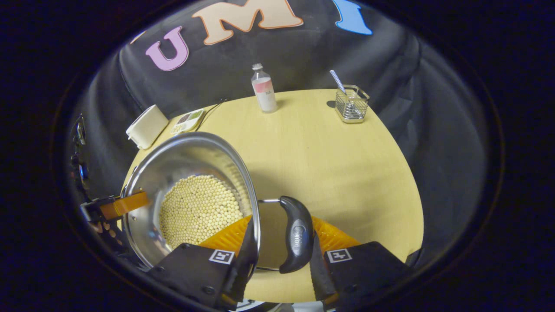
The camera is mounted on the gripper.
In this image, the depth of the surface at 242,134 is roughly 16 in.
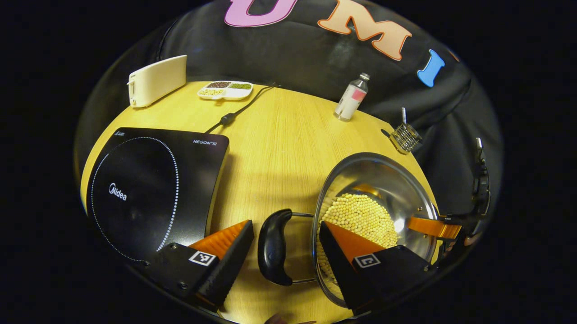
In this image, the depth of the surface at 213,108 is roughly 12 in.
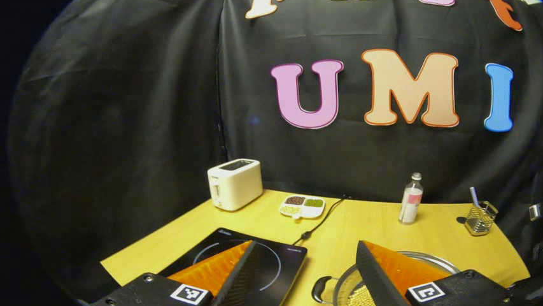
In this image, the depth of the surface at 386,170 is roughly 26 in.
